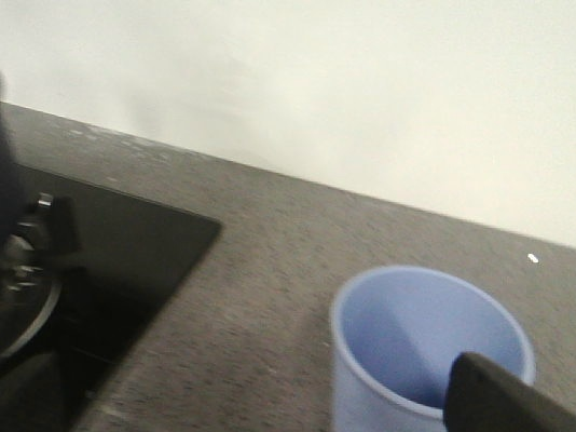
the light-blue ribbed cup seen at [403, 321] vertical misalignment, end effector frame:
down: 2.2 inches
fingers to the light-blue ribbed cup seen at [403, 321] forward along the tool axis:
5.3 inches
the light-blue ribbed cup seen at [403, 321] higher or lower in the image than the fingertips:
higher
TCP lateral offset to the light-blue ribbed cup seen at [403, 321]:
right: 2.8 inches
